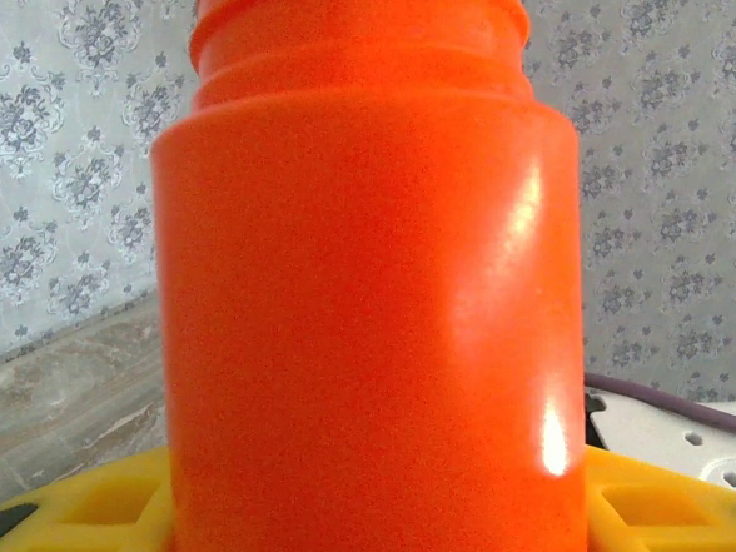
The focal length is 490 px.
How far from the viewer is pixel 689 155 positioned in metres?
0.602

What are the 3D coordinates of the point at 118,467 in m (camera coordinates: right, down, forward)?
(-0.037, 0.028, 0.073)

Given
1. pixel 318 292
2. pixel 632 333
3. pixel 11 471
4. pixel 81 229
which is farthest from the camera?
pixel 632 333

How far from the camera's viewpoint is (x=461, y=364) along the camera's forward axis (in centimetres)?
5.0

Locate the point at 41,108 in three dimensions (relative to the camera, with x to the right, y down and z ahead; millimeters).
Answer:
(-244, -126, 370)

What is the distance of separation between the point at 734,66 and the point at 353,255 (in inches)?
27.77

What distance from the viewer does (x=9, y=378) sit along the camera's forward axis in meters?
0.443

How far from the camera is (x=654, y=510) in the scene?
66 mm

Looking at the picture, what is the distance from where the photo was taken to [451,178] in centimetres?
4.9

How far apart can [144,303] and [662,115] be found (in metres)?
0.673

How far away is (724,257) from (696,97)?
207mm

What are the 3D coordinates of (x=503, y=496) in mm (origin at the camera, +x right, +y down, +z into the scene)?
(14, 23, 51)

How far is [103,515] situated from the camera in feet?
0.222

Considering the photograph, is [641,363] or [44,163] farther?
[641,363]

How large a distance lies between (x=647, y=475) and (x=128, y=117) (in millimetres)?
478

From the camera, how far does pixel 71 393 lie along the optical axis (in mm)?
453

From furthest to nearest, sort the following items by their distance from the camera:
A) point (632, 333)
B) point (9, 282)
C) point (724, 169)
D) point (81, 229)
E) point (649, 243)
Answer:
point (632, 333), point (649, 243), point (724, 169), point (81, 229), point (9, 282)

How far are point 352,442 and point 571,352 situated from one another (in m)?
0.028

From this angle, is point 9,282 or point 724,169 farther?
point 724,169

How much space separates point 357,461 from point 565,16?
0.711m

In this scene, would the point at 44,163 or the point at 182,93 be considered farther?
the point at 182,93

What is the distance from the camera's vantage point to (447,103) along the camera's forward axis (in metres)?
0.049

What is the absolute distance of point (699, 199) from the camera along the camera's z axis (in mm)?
611
